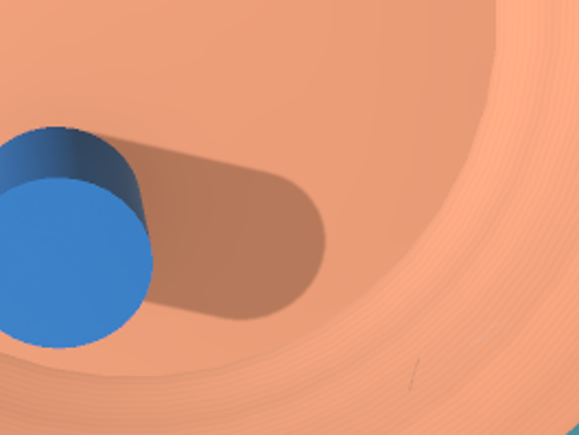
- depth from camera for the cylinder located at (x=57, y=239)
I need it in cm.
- 18.1 cm
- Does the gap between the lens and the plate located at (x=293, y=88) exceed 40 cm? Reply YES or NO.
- NO
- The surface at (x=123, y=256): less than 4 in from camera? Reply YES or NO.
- NO
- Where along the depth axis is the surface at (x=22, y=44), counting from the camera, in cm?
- 19.6 cm
